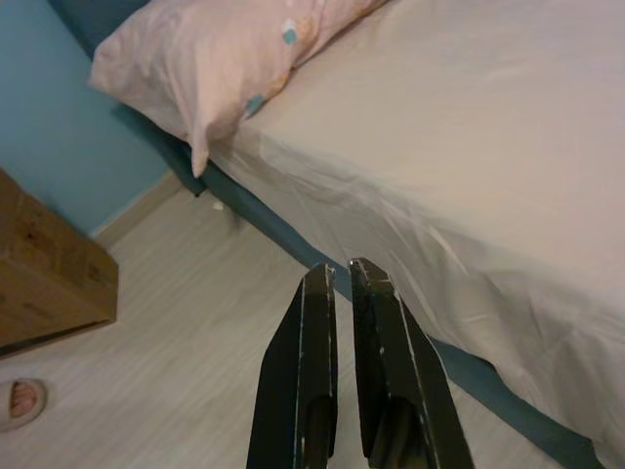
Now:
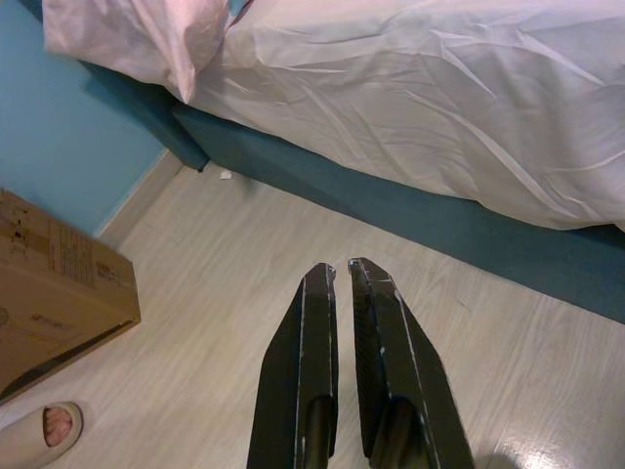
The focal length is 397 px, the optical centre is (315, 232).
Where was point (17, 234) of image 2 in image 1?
[29, 236]
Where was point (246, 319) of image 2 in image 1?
[208, 340]
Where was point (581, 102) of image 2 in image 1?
[460, 280]
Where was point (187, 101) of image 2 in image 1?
[197, 176]
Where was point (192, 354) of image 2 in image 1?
[155, 361]
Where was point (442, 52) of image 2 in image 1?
[384, 214]
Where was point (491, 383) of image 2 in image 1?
hidden
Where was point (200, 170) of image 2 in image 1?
[197, 195]
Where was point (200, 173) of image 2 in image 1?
[196, 198]
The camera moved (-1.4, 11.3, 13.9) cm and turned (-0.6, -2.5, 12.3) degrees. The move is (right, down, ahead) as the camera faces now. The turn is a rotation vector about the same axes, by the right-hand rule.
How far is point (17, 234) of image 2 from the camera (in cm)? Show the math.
Match in image 1: (29, 236)
Lens distortion: small
Corrected for the turn = (29, 236) rotated by (0.6, 2.5, -12.3) degrees = (61, 289)
Parallax in y = 289 - 234 = 55 px
Pixels from centre = 289 - 232 = 57 px
Depth = (focal length * move down - pixels from centre * move ahead) / parallax = (397 * 11.3 - 57 * 13.9) / 55 = (4486.1 - 792.3) / 55 = 3693.8 / 55 = 67.2 cm
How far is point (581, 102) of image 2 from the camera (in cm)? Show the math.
Match in image 1: (460, 280)
Lens distortion: small
Corrected for the turn = (460, 280) rotated by (0.6, 2.5, -12.3) degrees = (486, 242)
Parallax in y = 242 - 102 = 140 px
Pixels from centre = 242 - 232 = 10 px
Depth = (focal length * move down - pixels from centre * move ahead) / parallax = (397 * 11.3 - 10 * 13.9) / 140 = (4486.1 - 139) / 140 = 4347.1 / 140 = 31.1 cm
